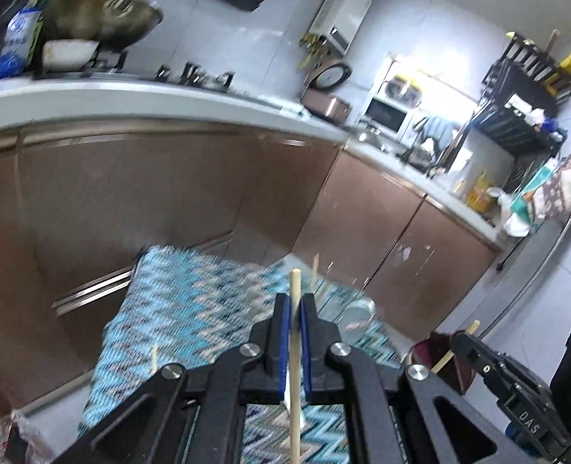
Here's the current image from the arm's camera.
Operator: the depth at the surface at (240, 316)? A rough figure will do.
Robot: The depth is 46 cm.
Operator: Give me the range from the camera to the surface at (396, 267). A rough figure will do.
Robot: It's about 112 cm away.
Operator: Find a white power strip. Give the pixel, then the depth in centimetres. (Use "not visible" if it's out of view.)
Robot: not visible
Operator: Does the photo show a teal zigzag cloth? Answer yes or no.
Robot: yes
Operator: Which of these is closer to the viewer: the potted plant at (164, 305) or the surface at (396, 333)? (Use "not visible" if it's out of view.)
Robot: not visible
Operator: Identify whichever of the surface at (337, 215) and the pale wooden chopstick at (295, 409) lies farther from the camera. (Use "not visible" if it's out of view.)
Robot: That would be the surface at (337, 215).
